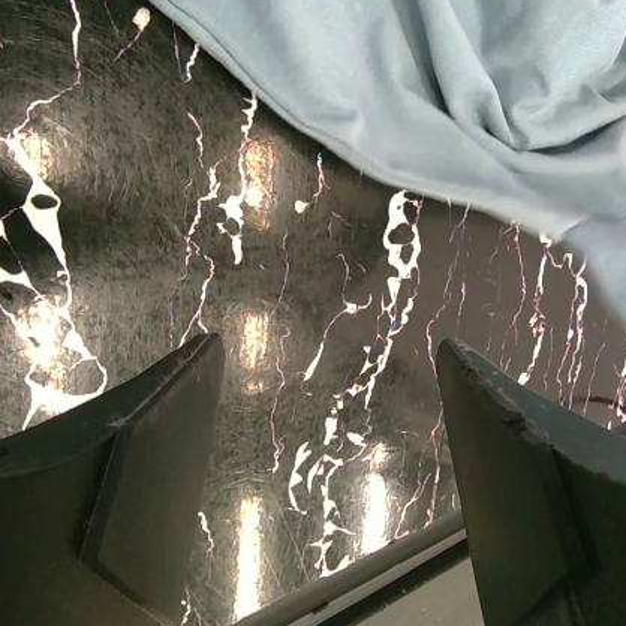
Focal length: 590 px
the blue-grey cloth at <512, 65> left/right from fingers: 3 inches right
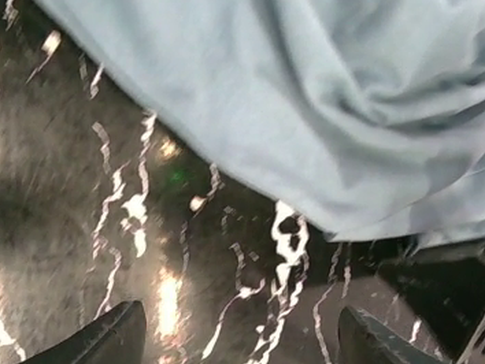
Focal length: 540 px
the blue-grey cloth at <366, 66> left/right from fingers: 3 inches right
